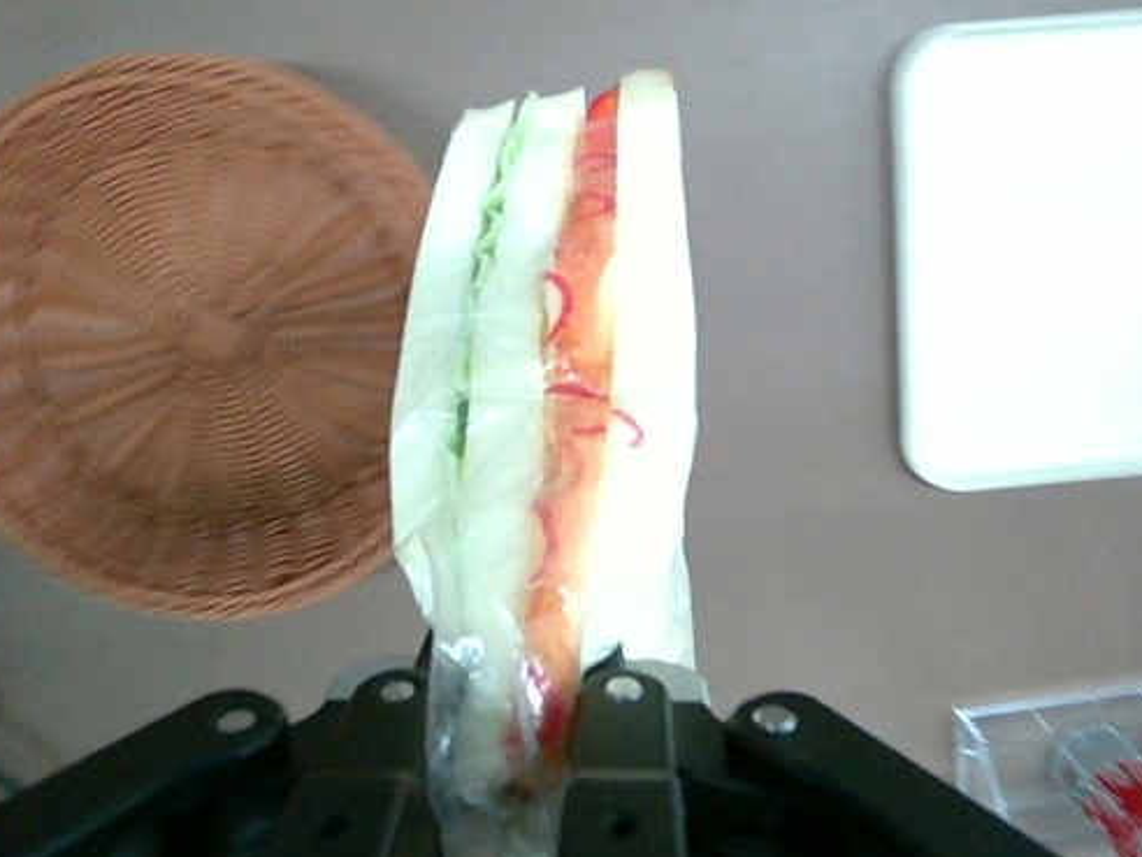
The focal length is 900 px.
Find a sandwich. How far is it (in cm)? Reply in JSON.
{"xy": [548, 451], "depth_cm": 13.6}
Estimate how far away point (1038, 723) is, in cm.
57.3
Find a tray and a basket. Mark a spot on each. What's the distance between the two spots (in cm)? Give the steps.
Tray: at (1122, 235), depth ≈ 51.4 cm
Basket: at (147, 337), depth ≈ 49.7 cm
Offset across the image ≈ 55.4 cm
Depth offset = 51.4 - 49.7 = 1.7 cm
Total distance = √(offset across the image² + depth offset²) = √(55.4² + 1.7²) = 55.4 cm
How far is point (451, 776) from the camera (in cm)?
12.1
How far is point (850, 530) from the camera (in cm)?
54.6
